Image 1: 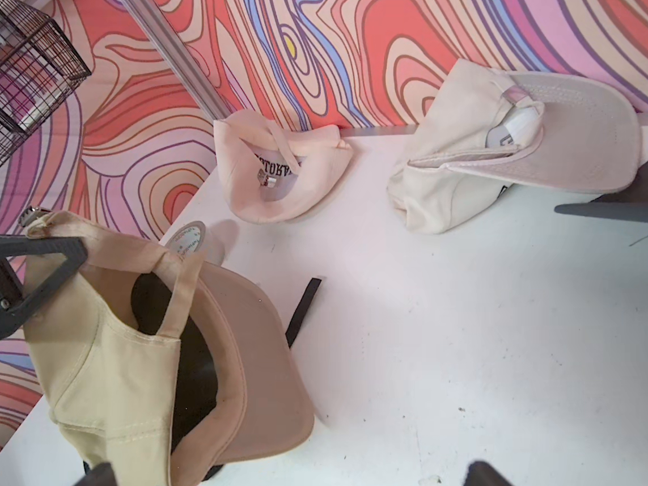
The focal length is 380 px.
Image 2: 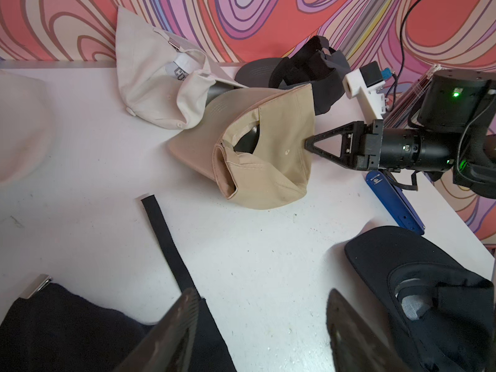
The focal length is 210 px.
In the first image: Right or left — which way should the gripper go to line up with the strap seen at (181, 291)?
Left
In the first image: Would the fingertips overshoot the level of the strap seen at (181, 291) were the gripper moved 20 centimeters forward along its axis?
Yes
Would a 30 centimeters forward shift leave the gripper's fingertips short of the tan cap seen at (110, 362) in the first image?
No
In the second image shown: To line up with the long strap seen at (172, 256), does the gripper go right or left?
Left
